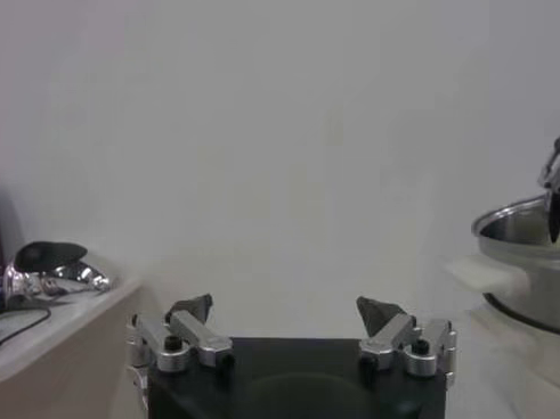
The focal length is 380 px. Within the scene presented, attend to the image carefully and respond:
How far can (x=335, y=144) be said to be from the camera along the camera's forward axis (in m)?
0.672

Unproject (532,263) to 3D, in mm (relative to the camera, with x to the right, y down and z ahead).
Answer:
(214, 46, 320)

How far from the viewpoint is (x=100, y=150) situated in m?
0.711

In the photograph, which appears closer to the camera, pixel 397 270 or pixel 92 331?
pixel 397 270

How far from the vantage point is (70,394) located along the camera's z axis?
2.527 ft

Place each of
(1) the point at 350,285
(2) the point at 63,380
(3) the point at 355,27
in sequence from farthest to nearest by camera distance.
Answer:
(2) the point at 63,380
(1) the point at 350,285
(3) the point at 355,27

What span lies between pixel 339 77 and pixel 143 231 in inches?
18.25

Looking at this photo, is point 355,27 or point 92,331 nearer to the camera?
point 355,27

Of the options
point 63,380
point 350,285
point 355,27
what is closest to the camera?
point 355,27

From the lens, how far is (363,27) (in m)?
0.640

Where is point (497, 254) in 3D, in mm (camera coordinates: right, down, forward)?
(207, 43, 359)

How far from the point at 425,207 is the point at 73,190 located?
67.0cm

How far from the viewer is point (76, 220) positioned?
73.4 cm

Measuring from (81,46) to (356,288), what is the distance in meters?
0.679

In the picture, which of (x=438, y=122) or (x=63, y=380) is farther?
(x=63, y=380)

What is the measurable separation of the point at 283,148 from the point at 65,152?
0.425 m

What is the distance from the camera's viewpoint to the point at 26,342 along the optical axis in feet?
1.478

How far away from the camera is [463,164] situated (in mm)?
659

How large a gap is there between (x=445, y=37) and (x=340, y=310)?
51.1 cm

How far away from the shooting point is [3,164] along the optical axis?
2.407 feet

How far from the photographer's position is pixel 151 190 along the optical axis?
2.336ft

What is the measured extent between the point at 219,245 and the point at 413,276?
0.363m

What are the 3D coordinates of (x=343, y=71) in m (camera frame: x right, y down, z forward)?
(0.111, -0.240, 0.653)
